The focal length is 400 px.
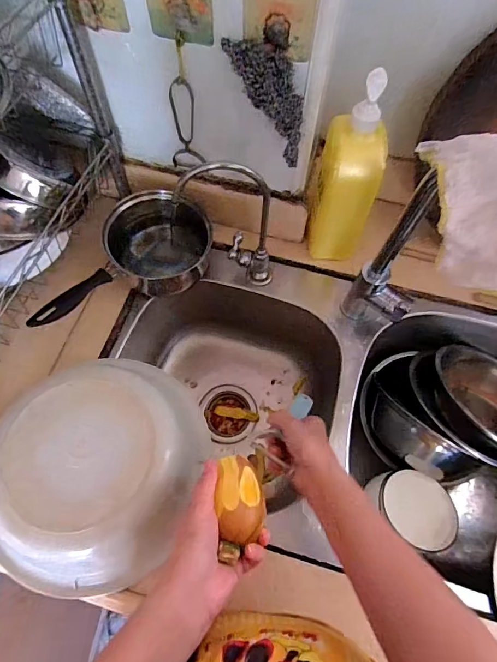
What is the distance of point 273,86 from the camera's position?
447mm

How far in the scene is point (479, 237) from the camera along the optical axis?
36.1 centimetres

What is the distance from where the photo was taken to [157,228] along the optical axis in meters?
0.668

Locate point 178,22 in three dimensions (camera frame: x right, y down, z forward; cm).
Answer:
(-7.7, -34.2, 44.5)

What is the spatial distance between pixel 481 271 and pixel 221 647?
1.304 ft

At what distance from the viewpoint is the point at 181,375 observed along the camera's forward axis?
81.8 cm

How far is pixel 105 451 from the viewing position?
44.5cm

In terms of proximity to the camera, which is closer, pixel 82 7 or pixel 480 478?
pixel 82 7

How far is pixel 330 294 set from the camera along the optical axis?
0.755 m

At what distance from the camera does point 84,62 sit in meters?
0.495

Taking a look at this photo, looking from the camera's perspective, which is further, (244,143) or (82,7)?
(244,143)

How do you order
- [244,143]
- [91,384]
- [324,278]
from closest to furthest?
1. [91,384]
2. [244,143]
3. [324,278]

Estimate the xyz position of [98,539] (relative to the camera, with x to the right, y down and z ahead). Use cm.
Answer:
(-15.3, 21.3, 41.0)

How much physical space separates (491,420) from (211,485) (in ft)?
1.783

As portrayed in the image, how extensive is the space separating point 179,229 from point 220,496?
1.442ft

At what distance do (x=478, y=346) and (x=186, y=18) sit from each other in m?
0.662

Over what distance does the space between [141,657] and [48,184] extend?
56.8cm

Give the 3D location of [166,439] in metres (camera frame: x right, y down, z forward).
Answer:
(-0.095, 0.127, 0.470)

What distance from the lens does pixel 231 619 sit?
0.369 metres

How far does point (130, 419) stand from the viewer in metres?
0.459

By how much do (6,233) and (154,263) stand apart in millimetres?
213

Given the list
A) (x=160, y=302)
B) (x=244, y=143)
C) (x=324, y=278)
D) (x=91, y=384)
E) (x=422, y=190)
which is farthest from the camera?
(x=324, y=278)

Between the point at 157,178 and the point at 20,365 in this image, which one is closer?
the point at 20,365
